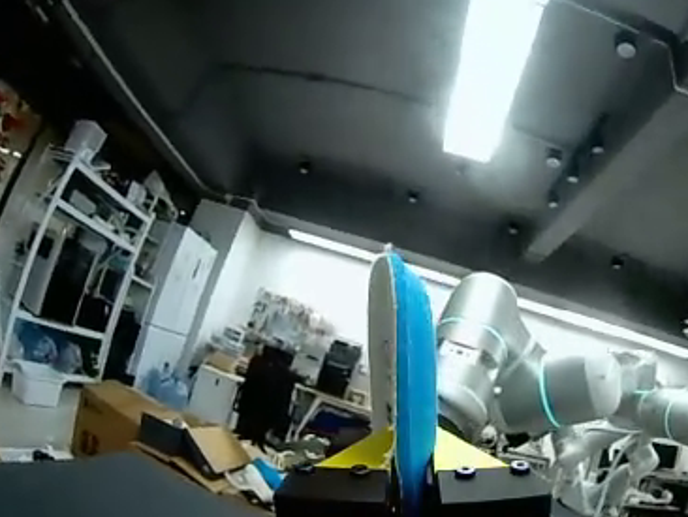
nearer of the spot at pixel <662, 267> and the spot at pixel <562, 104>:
the spot at pixel <562, 104>
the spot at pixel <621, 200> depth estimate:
3.2 m
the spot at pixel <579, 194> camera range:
2.9 m
